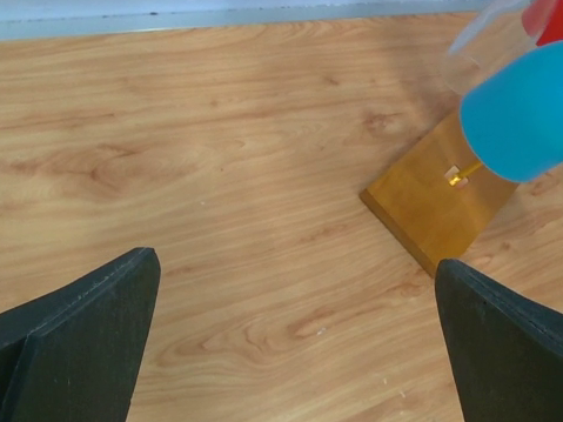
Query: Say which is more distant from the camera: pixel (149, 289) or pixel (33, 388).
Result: pixel (149, 289)
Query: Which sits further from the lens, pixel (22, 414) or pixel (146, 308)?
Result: pixel (146, 308)
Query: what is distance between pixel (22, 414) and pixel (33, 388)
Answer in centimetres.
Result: 0.4
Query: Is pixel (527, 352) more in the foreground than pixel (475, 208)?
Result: yes
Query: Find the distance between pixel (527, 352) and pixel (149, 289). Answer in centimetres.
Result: 9.9
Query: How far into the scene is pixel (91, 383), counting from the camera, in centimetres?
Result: 10.5
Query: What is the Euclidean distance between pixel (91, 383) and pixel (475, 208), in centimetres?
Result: 52.4
